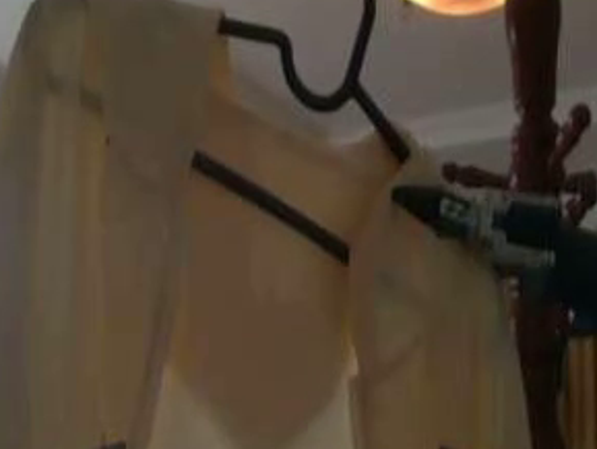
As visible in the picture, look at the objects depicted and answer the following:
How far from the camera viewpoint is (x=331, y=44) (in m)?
3.557

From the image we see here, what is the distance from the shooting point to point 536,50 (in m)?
1.123

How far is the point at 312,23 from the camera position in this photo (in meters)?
3.399

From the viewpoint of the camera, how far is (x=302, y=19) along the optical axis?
334.6 centimetres

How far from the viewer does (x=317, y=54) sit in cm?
365.7

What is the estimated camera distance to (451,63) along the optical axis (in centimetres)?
369.6

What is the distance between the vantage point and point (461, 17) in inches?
129.60

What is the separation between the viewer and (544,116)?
1.118 m
